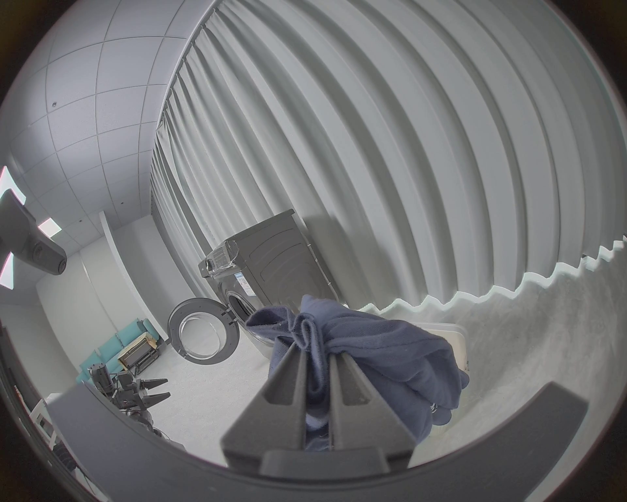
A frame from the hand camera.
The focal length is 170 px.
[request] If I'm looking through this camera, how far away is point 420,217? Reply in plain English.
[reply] In camera coordinates, point 420,217 has a depth of 71.2 cm.
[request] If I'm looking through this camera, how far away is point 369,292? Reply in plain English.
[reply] In camera coordinates, point 369,292 has a depth of 105.6 cm.
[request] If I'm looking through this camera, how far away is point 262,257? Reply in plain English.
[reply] In camera coordinates, point 262,257 has a depth of 68.5 cm.
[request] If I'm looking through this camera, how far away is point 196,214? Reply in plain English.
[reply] In camera coordinates, point 196,214 has a depth of 168.5 cm.
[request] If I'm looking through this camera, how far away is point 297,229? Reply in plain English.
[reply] In camera coordinates, point 297,229 has a depth of 87.7 cm.
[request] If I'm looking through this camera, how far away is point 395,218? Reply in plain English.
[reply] In camera coordinates, point 395,218 has a depth of 77.6 cm.
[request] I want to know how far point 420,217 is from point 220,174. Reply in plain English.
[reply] Going straight from point 420,217 to point 220,174 covers 148.5 cm.
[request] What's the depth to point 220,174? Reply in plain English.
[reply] The distance between the lens and point 220,174 is 125.6 cm.
